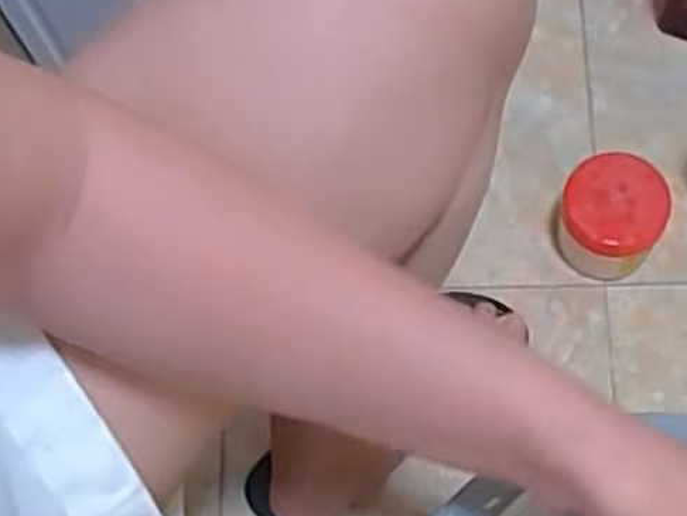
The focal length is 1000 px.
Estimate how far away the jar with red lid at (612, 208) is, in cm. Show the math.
Edges: (612, 151), (612, 281)
Real size ≈ 9.0 cm
Size in the image = 281 - 151 = 130 px
Depth = focal length * real size / size in the image = 1000 * 9.0 / 130 = 69.2 cm
